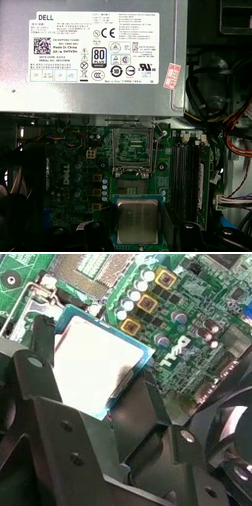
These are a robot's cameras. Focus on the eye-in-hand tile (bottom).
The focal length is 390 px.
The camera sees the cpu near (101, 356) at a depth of 14.8 cm.
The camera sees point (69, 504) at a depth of 6.6 cm.
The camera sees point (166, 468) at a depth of 11.3 cm.
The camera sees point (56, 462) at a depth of 7.4 cm.
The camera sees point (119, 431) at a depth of 14.7 cm.
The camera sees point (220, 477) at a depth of 12.3 cm.
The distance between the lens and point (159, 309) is 26.4 cm.
